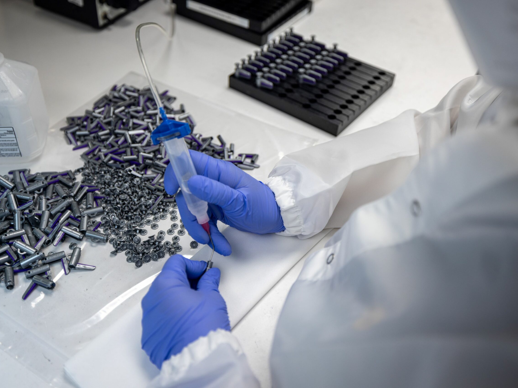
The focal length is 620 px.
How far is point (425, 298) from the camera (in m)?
0.489
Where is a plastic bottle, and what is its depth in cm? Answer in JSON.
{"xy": [2, 108], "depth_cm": 79.4}
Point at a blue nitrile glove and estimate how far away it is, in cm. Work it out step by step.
Position in the image: (225, 200)
Edge pixels: (166, 172), (284, 228)
Span in pixels = sqrt((284 - 166)^2 + (228 - 172)^2) = 131 px
True span ≈ 14.5 cm
Distance from the camera = focal length * true span / span in pixels = 620 * 14.5 / 131 = 68.6 cm
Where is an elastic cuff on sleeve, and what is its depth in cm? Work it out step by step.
Position in the image: (196, 353)
Edge pixels: (156, 377), (232, 334)
Span in pixels = sqrt((232 - 156)^2 + (377 - 334)^2) = 87 px
True span ≈ 7.9 cm
Distance from the camera = focal length * true span / span in pixels = 620 * 7.9 / 87 = 56.3 cm
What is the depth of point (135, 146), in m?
0.869
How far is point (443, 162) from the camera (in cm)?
48.7
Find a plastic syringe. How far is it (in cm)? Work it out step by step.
Position in the image: (180, 164)
Edge pixels: (161, 108), (208, 235)
Span in pixels = sqrt((208 - 161)^2 + (235 - 108)^2) = 135 px
True span ≈ 14.0 cm
Distance from the camera = focal length * true span / span in pixels = 620 * 14.0 / 135 = 64.3 cm
